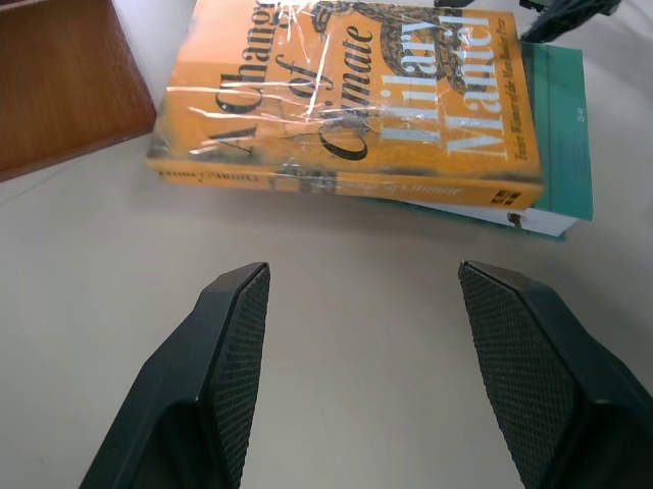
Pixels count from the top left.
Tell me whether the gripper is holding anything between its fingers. No, there is nothing between the gripper's fingers.
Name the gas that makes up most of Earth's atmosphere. Nitrogen
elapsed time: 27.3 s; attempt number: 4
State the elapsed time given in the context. 27.3 s
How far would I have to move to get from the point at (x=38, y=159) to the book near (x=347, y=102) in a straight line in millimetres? 240
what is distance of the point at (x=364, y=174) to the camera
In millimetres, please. 240
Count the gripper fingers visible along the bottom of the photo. Two
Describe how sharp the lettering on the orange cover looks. Slightly blurry, but the large letters are readable
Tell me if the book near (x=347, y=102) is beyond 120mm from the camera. Yes
